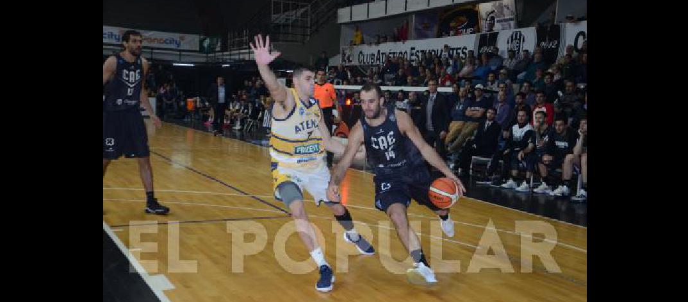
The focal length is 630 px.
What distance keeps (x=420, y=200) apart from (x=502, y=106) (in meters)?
5.61

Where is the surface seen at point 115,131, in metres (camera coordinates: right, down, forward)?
(-2.41, -0.21, 6.63)

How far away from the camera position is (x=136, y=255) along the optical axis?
5212 mm

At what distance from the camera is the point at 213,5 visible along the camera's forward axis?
96.3 feet

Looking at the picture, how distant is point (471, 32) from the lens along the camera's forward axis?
60.4 ft

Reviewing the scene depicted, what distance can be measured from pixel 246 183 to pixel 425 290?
5.37 metres

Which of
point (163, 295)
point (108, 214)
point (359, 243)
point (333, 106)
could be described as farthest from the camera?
point (333, 106)

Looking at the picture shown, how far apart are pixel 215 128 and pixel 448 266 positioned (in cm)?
1344

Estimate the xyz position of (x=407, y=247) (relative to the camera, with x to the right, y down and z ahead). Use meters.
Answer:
(0.47, 0.71, 4.63)

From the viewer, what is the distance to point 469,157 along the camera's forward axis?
34.1ft

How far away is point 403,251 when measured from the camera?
5.72m

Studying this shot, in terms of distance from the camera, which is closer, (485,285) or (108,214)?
(485,285)

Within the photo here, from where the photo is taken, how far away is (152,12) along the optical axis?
94.8 feet

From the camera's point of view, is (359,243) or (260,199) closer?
(359,243)

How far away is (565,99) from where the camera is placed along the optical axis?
32.3ft

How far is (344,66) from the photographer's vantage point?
18.7 meters

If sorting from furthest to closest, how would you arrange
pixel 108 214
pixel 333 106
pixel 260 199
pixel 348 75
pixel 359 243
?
pixel 348 75, pixel 333 106, pixel 260 199, pixel 108 214, pixel 359 243

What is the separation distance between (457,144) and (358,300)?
6723mm

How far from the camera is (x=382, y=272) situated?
4.99m

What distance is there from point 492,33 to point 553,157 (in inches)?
264

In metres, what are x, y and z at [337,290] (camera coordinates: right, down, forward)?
(-0.04, 1.00, 4.53)

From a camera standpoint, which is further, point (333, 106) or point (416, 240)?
point (333, 106)

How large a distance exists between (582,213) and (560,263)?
2.55 metres
